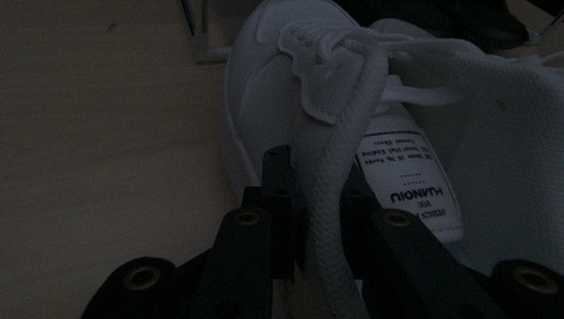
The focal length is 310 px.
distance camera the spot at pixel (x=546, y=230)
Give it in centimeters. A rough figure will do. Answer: 9
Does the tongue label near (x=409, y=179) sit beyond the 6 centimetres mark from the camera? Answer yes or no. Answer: Yes
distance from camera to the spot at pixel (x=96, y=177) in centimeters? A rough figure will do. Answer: 19
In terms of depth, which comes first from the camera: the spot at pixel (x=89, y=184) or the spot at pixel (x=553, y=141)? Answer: spot at pixel (x=553, y=141)
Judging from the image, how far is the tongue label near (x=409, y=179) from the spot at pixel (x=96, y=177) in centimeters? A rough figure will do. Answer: 18
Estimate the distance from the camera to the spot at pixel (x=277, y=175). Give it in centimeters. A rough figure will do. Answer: 9
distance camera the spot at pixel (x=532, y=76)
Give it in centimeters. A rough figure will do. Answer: 9
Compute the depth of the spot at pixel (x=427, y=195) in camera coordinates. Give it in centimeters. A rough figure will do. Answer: 11
